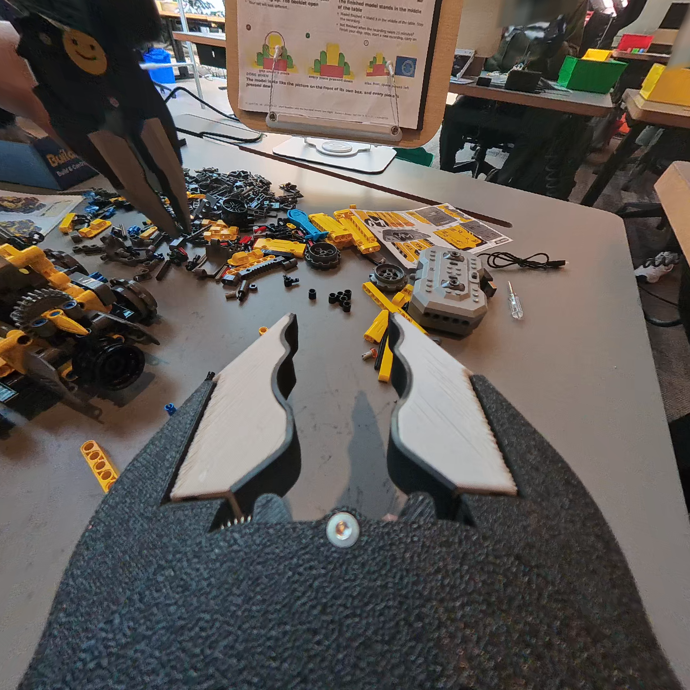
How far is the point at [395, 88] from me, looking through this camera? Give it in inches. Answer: 17.4
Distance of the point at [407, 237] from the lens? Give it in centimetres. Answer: 37.0
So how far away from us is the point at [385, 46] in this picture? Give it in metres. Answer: 0.430
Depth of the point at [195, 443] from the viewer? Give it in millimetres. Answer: 72
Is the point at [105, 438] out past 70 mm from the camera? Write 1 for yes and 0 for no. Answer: 1
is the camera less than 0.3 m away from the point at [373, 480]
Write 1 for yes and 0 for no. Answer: 1
